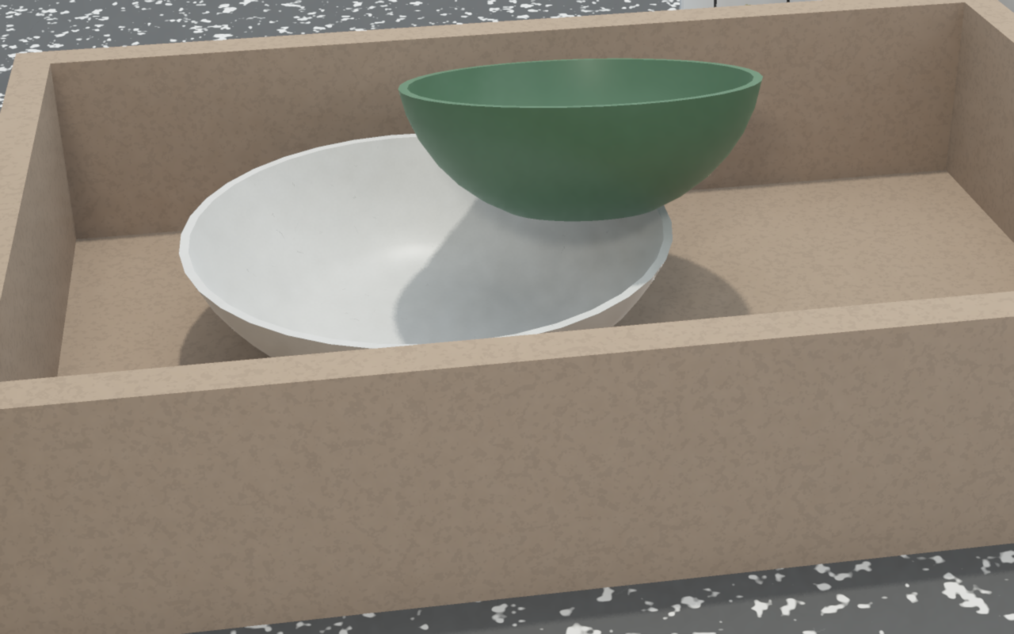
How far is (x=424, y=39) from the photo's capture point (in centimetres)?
66.0

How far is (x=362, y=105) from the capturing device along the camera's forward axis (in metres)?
0.669

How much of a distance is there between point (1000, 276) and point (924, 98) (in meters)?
0.100

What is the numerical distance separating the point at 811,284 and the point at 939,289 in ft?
0.150

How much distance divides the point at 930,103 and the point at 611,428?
12.13 inches

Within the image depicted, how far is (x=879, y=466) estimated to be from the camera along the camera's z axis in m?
0.479

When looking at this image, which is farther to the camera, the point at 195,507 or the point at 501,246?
the point at 501,246

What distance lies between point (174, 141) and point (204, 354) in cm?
10.7

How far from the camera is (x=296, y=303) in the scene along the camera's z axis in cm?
61.2

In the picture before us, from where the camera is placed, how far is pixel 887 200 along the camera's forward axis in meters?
0.696

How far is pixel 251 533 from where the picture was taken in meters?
0.458

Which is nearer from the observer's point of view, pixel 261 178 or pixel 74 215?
pixel 261 178

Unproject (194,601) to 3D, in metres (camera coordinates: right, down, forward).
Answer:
(-0.083, 0.076, 0.465)

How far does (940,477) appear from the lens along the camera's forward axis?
1.589 ft

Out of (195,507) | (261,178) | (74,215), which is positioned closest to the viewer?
(195,507)

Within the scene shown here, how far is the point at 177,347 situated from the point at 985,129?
1.051 ft

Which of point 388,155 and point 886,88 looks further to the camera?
point 886,88

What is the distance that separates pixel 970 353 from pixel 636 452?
93mm

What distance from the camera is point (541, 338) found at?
17.94 inches

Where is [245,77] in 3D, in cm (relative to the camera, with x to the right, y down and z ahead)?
(-9.8, -9.0, 65.6)

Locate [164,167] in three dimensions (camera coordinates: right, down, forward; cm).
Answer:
(-13.1, -5.7, 66.8)

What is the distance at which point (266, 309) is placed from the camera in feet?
1.962

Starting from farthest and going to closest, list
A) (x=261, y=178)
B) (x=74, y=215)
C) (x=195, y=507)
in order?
(x=74, y=215), (x=261, y=178), (x=195, y=507)
